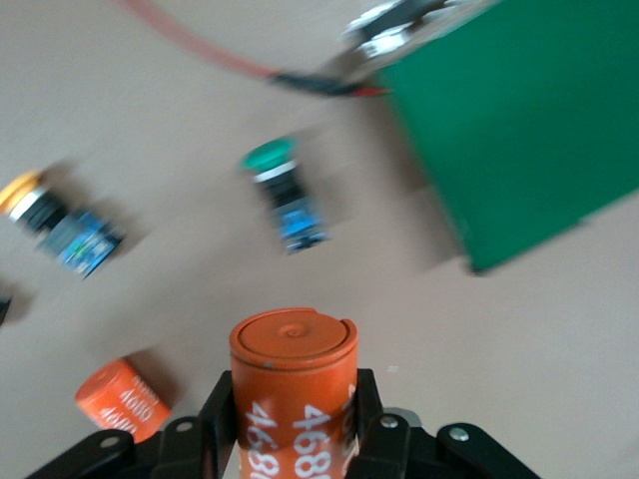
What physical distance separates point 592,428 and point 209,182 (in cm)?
48.6

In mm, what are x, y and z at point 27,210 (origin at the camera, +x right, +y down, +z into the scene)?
(-207, -24, 269)

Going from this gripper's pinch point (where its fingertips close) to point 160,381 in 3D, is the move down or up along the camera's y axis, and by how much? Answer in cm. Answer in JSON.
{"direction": "down", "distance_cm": 7.0}

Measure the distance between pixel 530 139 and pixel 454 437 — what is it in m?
0.193

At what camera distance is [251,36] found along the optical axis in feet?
0.856

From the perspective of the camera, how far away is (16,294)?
1.062 feet

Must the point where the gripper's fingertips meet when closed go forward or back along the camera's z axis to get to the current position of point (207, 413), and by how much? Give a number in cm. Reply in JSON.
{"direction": "back", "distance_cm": 4.0}

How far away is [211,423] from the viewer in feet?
0.396

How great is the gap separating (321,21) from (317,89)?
43 millimetres

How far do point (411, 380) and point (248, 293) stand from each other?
187mm

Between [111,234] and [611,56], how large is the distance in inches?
13.75

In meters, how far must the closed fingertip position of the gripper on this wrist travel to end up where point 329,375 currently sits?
0.048

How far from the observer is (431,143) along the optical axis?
23.1cm

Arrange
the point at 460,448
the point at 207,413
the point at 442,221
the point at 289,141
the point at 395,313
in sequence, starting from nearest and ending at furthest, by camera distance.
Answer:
the point at 460,448, the point at 207,413, the point at 289,141, the point at 442,221, the point at 395,313

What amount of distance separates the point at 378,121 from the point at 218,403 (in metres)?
0.228

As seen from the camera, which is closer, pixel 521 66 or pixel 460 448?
pixel 460 448

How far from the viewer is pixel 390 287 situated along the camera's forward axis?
34.4 cm

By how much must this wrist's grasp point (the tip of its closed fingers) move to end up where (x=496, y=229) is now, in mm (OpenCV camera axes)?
(125, -72, 89)

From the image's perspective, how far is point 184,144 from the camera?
0.937 ft

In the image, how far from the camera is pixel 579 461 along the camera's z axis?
452 mm

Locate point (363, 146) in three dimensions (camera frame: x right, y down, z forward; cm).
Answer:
(3.1, -7.4, 29.5)

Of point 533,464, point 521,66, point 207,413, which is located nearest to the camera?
point 207,413

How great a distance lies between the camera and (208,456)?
110 mm

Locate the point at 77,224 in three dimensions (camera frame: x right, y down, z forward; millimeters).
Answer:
(-178, -14, 278)

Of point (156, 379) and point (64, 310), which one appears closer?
point (64, 310)

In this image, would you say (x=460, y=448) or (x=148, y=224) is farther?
(x=148, y=224)

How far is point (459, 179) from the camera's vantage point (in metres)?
0.240
